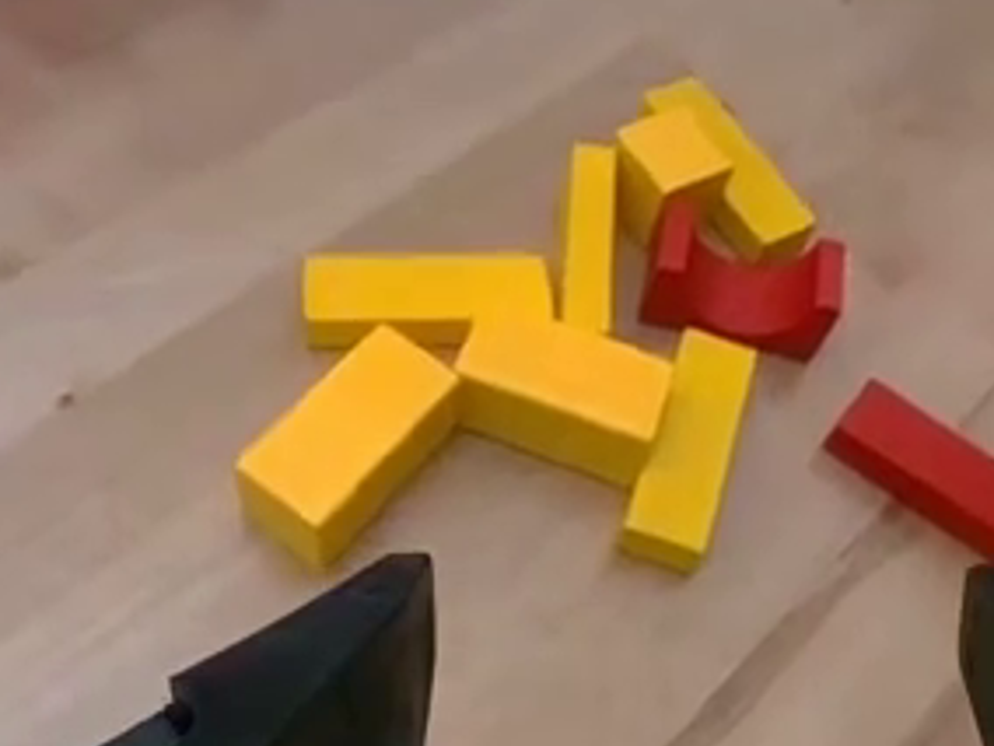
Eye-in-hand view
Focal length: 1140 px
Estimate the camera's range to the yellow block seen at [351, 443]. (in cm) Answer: about 30.5 centimetres
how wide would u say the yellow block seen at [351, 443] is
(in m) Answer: about 0.035 metres
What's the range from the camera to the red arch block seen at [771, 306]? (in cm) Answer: about 37.5 centimetres
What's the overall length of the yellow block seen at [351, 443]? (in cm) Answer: about 6.4 centimetres
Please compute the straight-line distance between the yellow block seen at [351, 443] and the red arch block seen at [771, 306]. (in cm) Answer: about 14.9 centimetres
